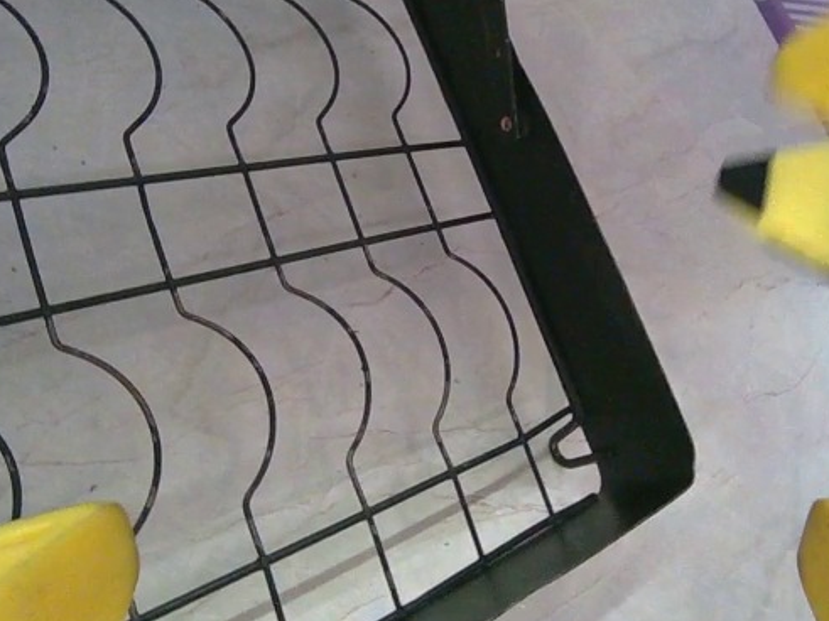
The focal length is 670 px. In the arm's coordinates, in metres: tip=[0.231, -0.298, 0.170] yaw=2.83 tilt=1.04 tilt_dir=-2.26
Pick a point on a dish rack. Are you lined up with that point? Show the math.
Dish rack: at (277, 294)
Going straight down, the gripper lands at: (215, 591)
Offset right in the image ≈ 0.006 m
Offset up in the image ≈ 0.103 m
Image right, in the arm's axes = (cos(yaw), sin(yaw)) = (cos(2.83), sin(2.83)) = (-0.952, 0.307)
Image up, in the arm's axes = (-sin(yaw), cos(yaw)) = (-0.307, -0.952)
Move = offset right × image right + offset up × image up = 0.006 × (-0.952, 0.307) + 0.103 × (-0.307, -0.952) = (-0.037, -0.096) m
New position = tip + move = (0.231, -0.298) + (-0.037, -0.096) = (0.194, -0.394) m
Length of the move = √((-0.037)² + (-0.096)²) = 0.103 m
Lined up (within 0.02 m)? 0.103 ≥ 0.02, so no
